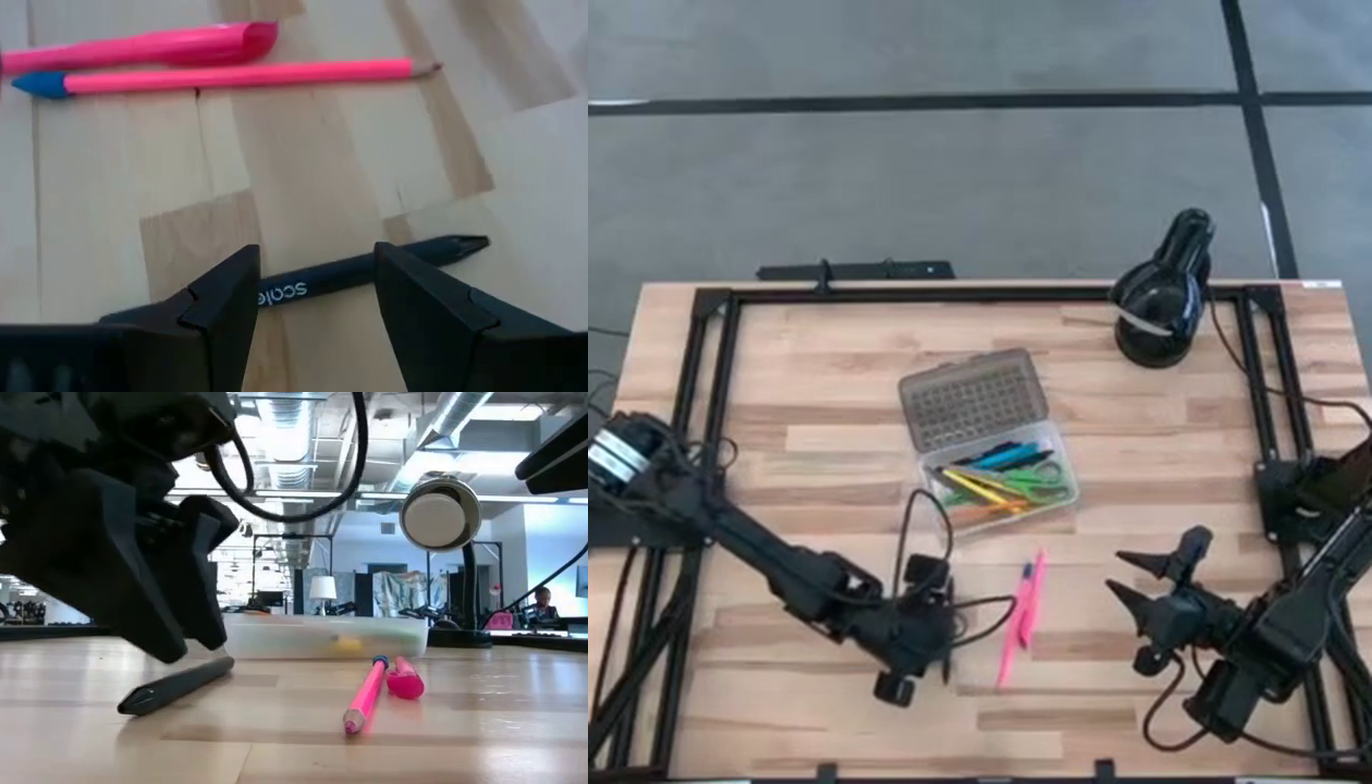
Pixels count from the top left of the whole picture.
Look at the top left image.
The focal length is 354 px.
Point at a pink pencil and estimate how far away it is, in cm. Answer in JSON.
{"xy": [230, 77], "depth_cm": 14.7}
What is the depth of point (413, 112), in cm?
14.0
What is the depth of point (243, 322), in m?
0.082
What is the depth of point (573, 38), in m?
0.142
